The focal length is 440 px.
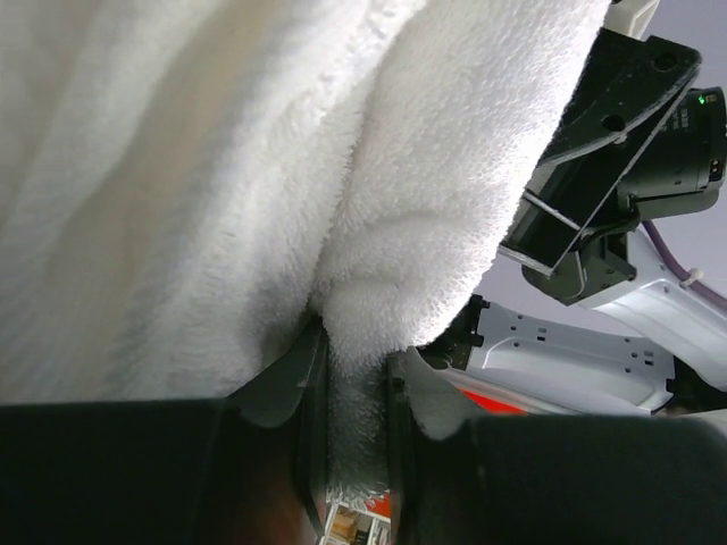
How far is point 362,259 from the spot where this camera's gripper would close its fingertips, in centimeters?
4.1

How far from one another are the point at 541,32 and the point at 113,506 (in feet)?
0.381

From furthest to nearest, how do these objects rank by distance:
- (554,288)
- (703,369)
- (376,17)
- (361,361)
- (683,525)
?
(703,369) → (554,288) → (361,361) → (376,17) → (683,525)

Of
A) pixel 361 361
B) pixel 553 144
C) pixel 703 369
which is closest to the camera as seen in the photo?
pixel 361 361

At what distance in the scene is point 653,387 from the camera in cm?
43.4

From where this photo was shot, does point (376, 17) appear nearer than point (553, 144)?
Yes

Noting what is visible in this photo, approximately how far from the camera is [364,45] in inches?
3.83

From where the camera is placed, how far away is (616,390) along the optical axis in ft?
1.504

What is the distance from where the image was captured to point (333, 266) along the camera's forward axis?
0.121 meters

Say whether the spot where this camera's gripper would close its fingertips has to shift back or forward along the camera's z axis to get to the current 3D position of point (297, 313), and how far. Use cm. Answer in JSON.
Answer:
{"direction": "back", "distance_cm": 2.1}

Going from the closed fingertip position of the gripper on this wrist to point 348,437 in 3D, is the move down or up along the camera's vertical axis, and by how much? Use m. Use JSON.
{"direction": "down", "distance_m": 0.023}

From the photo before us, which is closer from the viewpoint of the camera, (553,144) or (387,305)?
(387,305)

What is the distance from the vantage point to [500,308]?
489 mm

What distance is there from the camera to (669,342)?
38.7 centimetres

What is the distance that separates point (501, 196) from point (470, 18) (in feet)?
0.137

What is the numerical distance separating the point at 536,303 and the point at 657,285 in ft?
1.637

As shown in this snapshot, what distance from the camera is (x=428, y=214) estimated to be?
0.365 ft

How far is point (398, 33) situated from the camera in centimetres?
10.4

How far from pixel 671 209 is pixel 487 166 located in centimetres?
23.4

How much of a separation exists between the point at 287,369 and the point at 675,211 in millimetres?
284

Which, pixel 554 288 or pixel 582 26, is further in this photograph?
pixel 554 288

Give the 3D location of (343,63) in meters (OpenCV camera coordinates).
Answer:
(-0.005, -0.048, 0.098)

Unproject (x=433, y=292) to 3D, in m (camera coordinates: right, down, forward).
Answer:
(0.018, 0.004, 0.116)

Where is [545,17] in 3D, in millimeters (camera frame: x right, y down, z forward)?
(41, -60, 101)

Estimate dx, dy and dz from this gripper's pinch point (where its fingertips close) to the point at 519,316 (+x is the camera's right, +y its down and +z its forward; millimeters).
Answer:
(171, 24, 335)

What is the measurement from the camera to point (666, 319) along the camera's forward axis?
361mm

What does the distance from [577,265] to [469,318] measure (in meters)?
0.191
